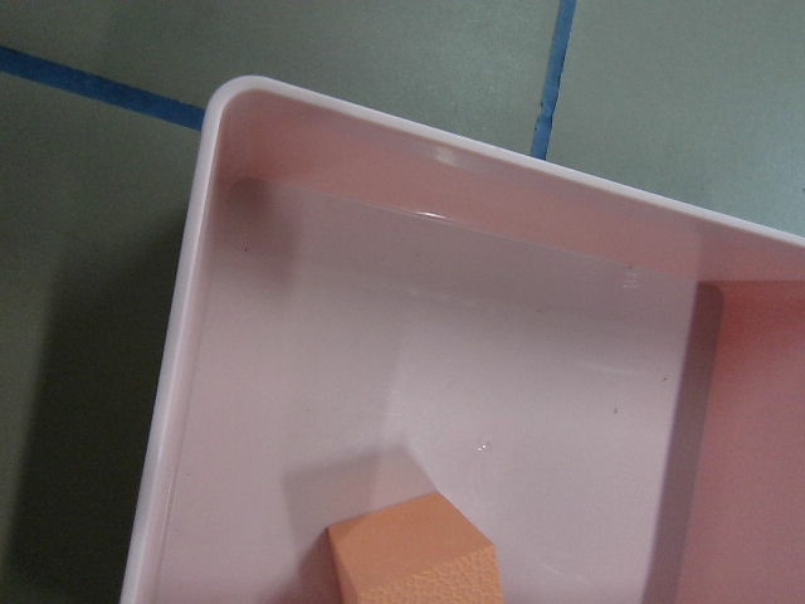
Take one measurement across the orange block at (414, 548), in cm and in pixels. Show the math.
Real size ≈ 7.5 cm
Endpoints: (331, 548), (493, 548)
Size in the image = 493 - 331 = 162 px
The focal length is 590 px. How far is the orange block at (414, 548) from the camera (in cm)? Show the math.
Depth = focal length * real size / size in the image = 590 * 7.5 / 162 = 27.3 cm
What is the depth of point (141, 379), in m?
0.258
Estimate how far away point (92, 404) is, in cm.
25.2
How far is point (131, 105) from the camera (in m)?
0.254
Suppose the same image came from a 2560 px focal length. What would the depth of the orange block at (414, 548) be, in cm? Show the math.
Depth = focal length * real size / size in the image = 2560 * 7.5 / 162 = 118.5 cm
